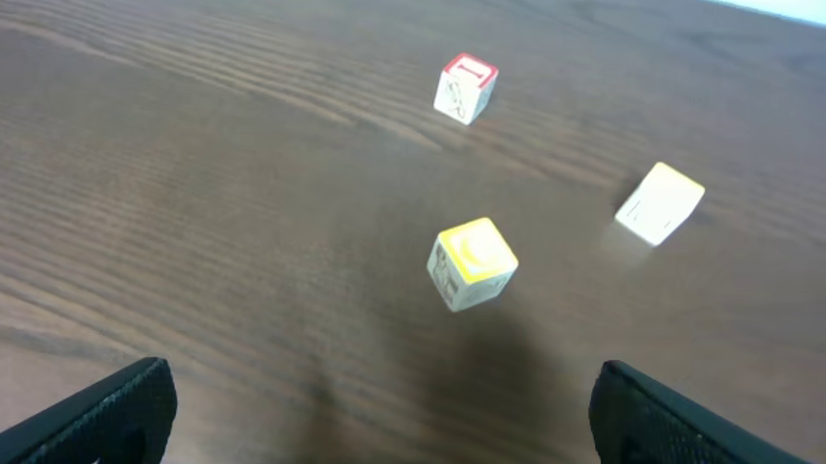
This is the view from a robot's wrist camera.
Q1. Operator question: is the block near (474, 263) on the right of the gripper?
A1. yes

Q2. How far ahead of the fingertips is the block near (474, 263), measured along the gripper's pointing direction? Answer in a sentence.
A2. To be level with the block near (474, 263), the gripper must still advance 11.2cm.

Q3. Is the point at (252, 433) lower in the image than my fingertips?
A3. Yes.

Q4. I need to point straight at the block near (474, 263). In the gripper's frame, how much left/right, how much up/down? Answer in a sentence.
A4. The in-plane displacement from the gripper axis to the block near (474, 263) amounts to 4.5cm to the right and 3.8cm down.

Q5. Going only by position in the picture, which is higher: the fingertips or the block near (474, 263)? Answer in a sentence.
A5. The block near (474, 263) is higher in the picture.

